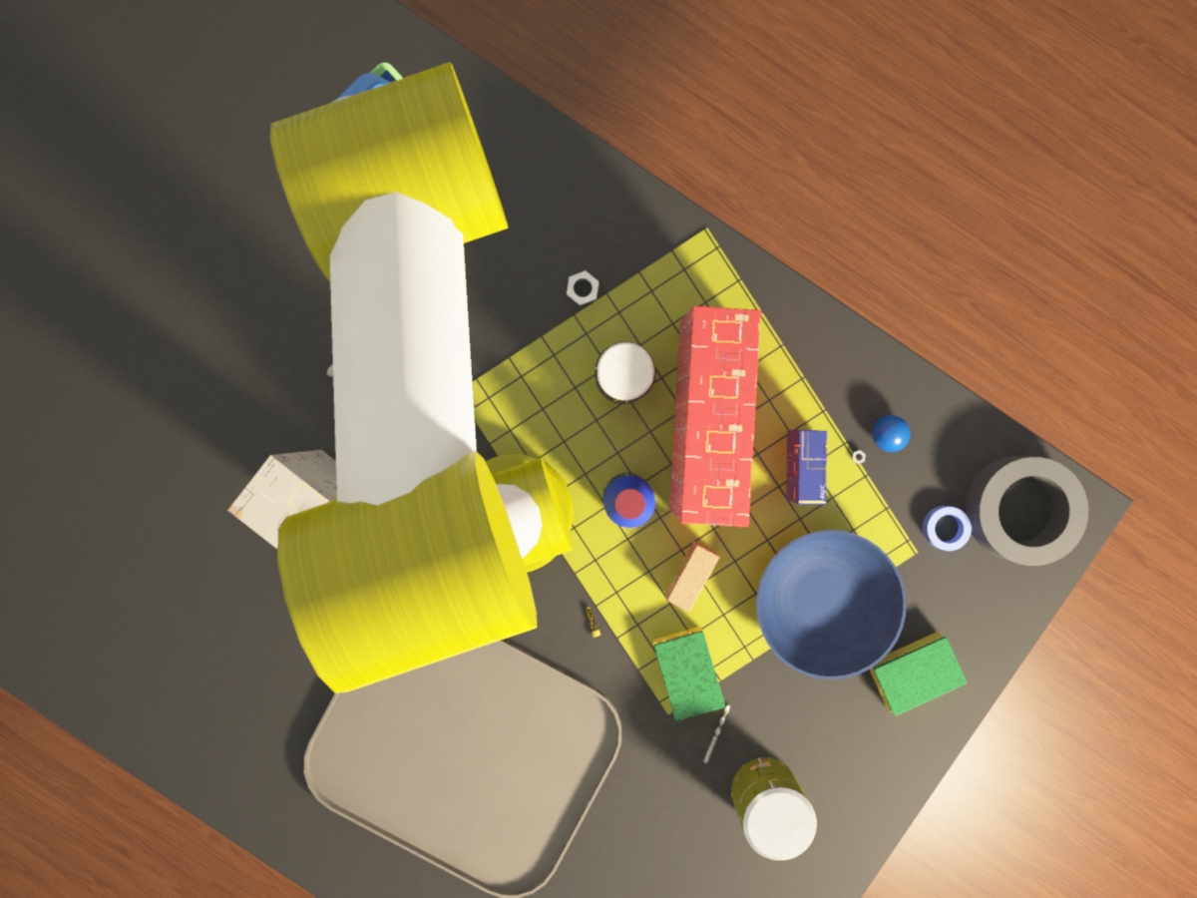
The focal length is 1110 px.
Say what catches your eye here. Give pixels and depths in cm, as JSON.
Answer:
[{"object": "bowl", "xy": [831, 605], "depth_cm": 122.1}, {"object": "tray", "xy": [470, 762], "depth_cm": 122.9}]

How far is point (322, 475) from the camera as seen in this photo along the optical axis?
1.11 m

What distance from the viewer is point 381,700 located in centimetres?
122.7

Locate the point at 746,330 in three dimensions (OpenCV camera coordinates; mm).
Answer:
(140, -111, 1048)

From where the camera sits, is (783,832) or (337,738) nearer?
(783,832)

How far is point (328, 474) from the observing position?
1.14m

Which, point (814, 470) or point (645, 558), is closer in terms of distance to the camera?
point (814, 470)

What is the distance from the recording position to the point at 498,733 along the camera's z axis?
1.23m

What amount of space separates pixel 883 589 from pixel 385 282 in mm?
785

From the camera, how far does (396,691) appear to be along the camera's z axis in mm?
1227

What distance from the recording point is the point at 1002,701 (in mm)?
2055

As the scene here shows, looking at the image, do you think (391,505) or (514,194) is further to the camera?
(514,194)

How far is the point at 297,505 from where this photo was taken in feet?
3.39

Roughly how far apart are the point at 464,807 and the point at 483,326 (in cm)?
53.1

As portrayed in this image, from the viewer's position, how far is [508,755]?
4.032 ft

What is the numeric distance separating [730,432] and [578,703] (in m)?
0.38

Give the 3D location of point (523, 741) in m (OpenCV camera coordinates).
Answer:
(-0.083, 0.323, 1.229)

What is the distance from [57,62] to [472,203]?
2.781 ft
